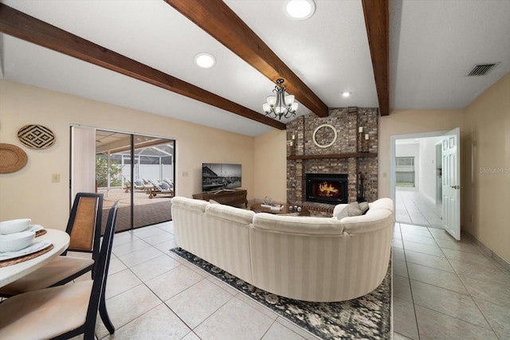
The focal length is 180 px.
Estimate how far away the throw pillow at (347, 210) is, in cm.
231.3
